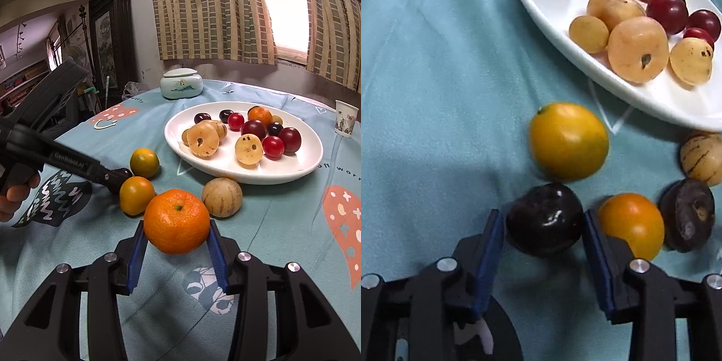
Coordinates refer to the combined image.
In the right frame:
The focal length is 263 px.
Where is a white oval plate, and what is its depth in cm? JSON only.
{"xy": [706, 109], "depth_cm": 18.6}
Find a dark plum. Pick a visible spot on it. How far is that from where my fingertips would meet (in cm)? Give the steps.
Where the fingertips would meet: at (539, 217), depth ≈ 13.1 cm
Dark plum: at (543, 219), depth ≈ 10.7 cm
Forward = object depth - fingertip depth = 10.7 - 13.1 = -2.4 cm
Right of the fingertips ≈ 0.2 cm
Down from the fingertips ≈ -0.5 cm
Distance = √(forward² + right² + down²) = √((-2.4)² + 0.2² + (-0.5)²) = 2.5 cm
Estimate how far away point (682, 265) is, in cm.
14.2
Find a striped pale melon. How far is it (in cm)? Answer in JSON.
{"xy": [704, 158], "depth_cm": 14.8}
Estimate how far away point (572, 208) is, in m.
0.111
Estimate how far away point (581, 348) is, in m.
0.108
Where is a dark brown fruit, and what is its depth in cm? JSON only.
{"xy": [688, 215], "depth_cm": 13.3}
